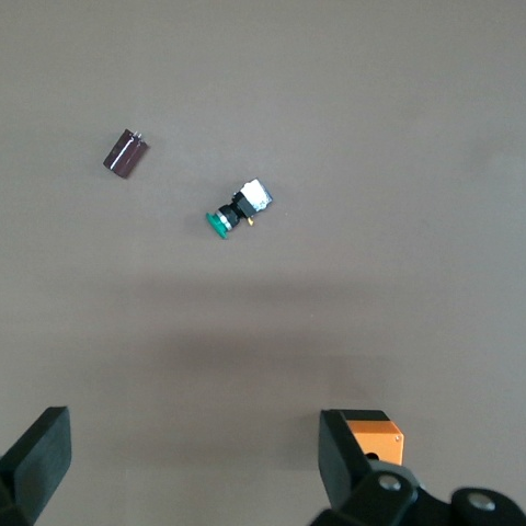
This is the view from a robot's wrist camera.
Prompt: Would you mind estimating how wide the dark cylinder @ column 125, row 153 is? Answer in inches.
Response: 1.3 in

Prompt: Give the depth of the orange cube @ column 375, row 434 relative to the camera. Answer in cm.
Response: 51.3 cm

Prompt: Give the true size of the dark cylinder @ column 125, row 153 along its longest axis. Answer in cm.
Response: 5.3 cm

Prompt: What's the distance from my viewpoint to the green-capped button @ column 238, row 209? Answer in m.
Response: 0.510 m

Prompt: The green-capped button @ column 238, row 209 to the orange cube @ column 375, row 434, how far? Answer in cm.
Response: 31.9 cm

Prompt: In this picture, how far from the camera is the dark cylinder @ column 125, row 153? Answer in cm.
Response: 50.1 cm

